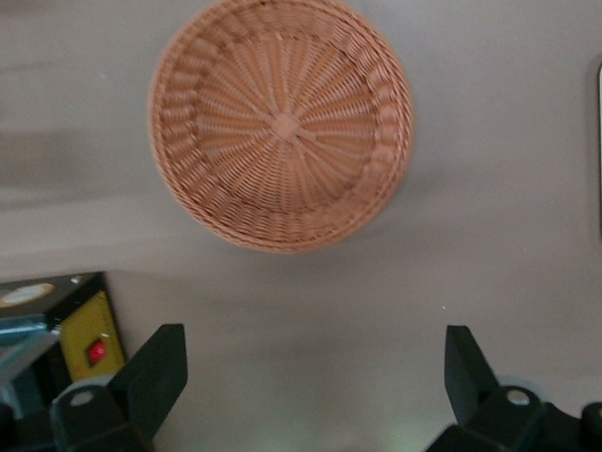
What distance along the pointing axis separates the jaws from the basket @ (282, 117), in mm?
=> 384 mm
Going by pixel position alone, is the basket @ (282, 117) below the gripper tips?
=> No
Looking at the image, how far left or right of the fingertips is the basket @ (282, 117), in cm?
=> Left by 6.9 cm
